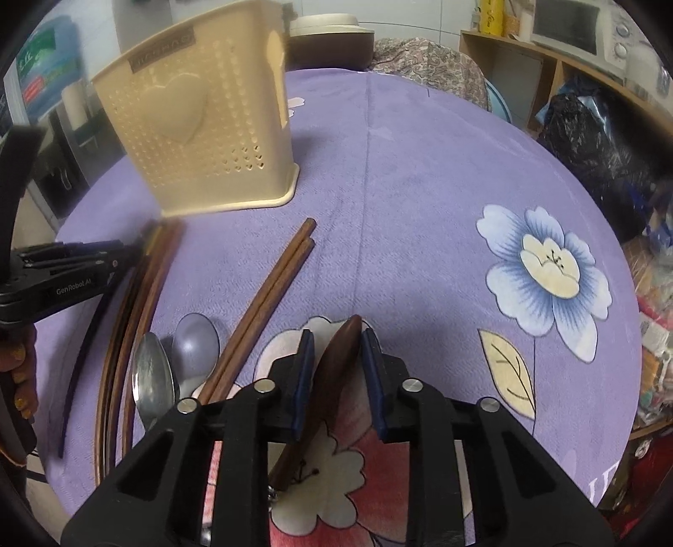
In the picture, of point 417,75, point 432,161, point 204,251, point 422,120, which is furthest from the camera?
point 417,75

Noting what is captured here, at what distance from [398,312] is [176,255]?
16.1cm

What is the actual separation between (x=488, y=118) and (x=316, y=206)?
0.335 metres

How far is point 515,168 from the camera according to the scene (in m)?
0.217

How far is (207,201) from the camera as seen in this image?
0.614ft

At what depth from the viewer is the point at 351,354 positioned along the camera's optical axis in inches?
4.72

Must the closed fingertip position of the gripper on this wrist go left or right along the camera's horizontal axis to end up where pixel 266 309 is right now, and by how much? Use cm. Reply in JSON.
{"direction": "left", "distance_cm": 3.9}

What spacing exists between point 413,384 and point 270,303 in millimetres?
89

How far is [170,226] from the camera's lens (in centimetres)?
18.4

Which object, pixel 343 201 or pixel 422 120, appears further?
pixel 422 120

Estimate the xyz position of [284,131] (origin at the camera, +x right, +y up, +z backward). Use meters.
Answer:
(-0.038, 0.101, -0.166)

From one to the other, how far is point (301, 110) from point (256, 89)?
0.235 metres

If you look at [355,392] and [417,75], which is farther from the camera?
[417,75]

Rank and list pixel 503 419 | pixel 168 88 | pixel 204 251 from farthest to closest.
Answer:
pixel 204 251, pixel 168 88, pixel 503 419

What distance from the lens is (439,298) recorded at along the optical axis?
0.138 metres

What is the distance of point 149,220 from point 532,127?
1.160 m

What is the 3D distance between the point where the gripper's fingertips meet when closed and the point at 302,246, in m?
0.063

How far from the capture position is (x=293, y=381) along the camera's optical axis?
3.06 inches

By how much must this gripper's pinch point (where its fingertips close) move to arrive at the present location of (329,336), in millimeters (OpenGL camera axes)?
(-5, 3, 0)

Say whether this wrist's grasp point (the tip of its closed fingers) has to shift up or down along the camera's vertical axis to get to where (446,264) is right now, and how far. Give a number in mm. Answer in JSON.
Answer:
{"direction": "up", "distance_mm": 41}

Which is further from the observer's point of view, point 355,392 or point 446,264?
point 446,264

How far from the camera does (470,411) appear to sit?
6.3 centimetres

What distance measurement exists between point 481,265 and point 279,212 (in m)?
0.147

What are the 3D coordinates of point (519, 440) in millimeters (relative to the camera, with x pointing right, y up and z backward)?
(47, -44, -43)

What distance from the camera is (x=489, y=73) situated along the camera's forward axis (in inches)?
30.80

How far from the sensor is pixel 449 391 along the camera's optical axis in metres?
0.108

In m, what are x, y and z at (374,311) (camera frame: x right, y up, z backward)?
(0.020, -0.021, -0.136)
